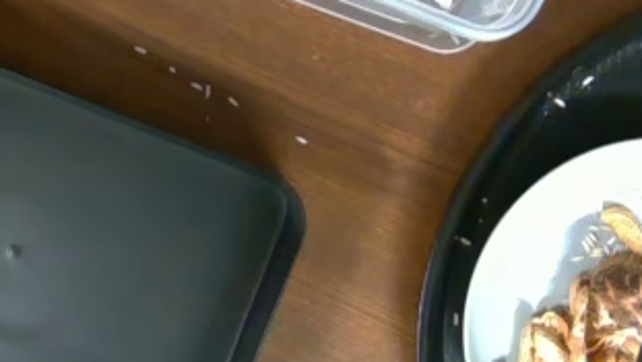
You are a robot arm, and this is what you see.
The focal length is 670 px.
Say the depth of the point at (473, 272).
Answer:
The point at (473, 272) sits about 34.1 cm away.
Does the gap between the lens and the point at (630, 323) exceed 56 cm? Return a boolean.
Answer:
False
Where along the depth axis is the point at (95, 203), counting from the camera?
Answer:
Approximately 34.6 cm.
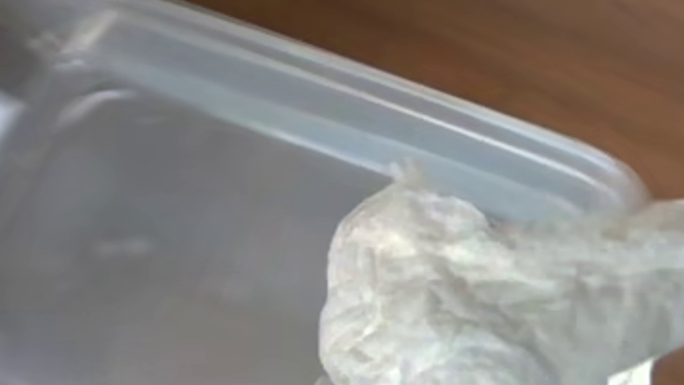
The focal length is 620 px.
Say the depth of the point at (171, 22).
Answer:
The point at (171, 22) sits about 38.7 cm away.
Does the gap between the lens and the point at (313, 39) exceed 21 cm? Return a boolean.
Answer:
True
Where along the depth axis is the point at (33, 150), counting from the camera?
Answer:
Approximately 37.7 cm.
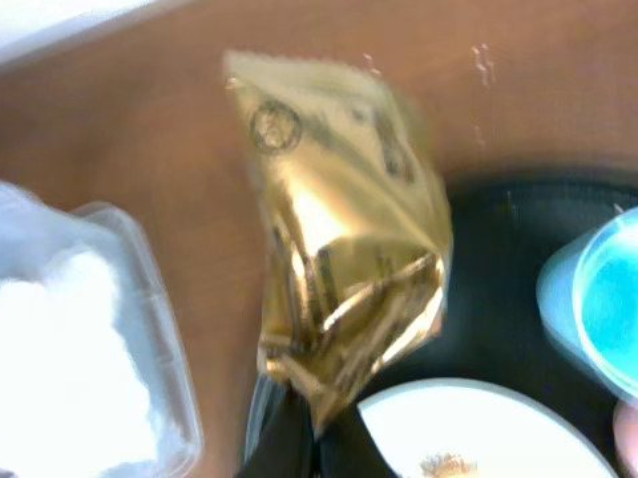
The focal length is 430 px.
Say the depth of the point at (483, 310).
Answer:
The point at (483, 310) sits about 25.5 cm away.
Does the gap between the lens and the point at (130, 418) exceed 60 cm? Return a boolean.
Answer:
False
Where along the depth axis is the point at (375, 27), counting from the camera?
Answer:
Approximately 28.9 cm.
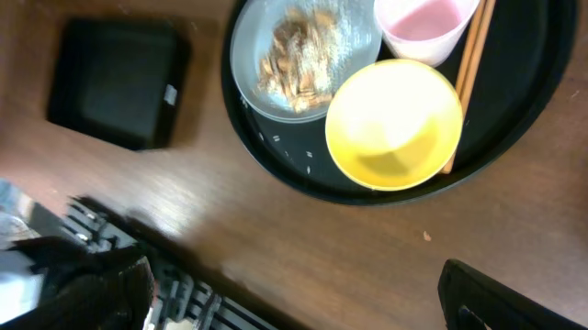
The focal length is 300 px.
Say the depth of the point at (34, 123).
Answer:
The point at (34, 123) sits about 59.4 cm away.
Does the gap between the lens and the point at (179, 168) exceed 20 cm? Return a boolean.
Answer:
True
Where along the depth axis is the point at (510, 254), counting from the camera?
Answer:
Approximately 27.5 cm.
